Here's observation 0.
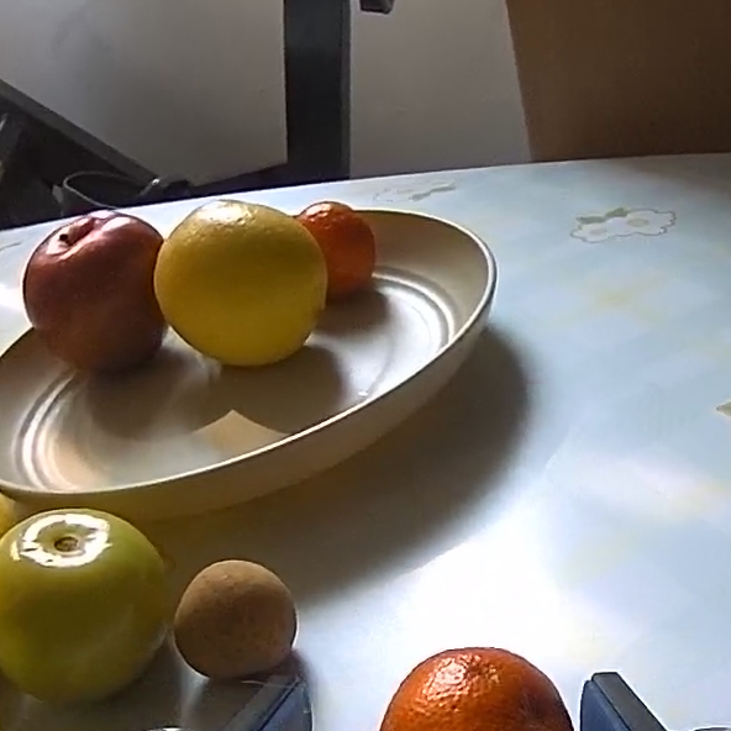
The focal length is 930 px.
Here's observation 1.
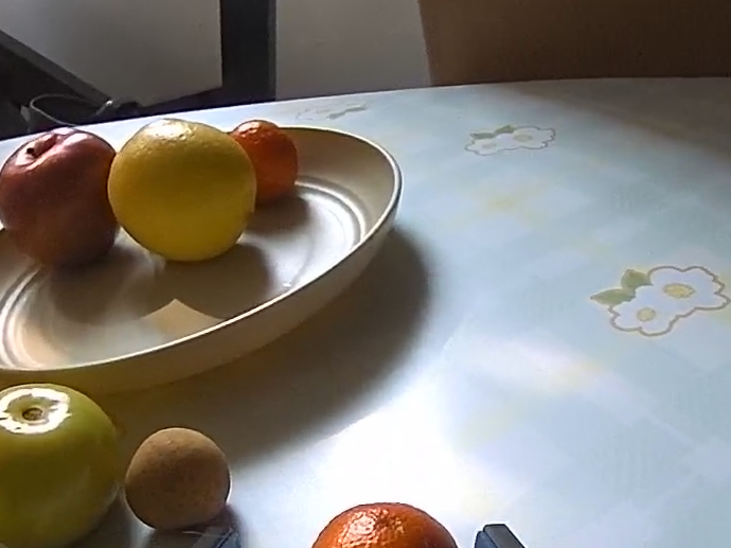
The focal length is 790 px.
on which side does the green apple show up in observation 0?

Left.

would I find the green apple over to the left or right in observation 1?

Left.

